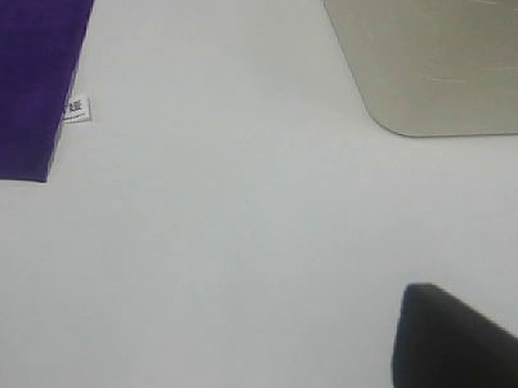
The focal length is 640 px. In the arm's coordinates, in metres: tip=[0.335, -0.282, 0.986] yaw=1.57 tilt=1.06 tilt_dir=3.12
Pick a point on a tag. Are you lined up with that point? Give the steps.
Tag: at (77, 111)
Going straight down, the gripper lands: below the image
Error right in the image ~ -0.062 m
Error up in the image ~ 0.284 m
Image right, in the arm's axes = (cos(yaw), sin(yaw)) = (cos(1.57), sin(1.57)) = (0.001, 1.000)
Image up, in the arm's axes = (-sin(yaw), cos(yaw)) = (-1.000, 0.001)
Move = error right * image right + error up * image up = -0.062 * (0.001, 1.000) + 0.284 * (-1.000, 0.001) = (-0.284, -0.062) m
Target = tip + move = (0.335, -0.282) + (-0.284, -0.062) = (0.051, -0.344) m
Distance to move = sqrt((-0.284)**2 + (-0.062)**2) = 0.291 m
Lined up (within 0.02 m)? 0.291 >= 0.02, so no
